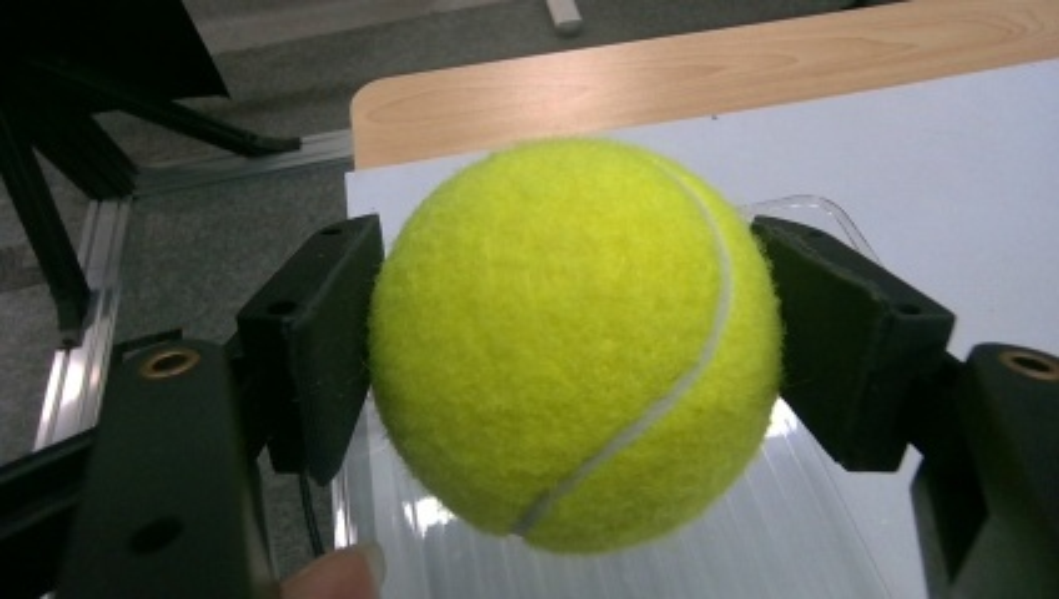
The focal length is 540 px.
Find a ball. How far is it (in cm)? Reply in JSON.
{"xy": [575, 343], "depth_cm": 7.7}
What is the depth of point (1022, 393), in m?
0.066
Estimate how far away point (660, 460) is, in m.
0.078
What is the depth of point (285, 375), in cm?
7.6
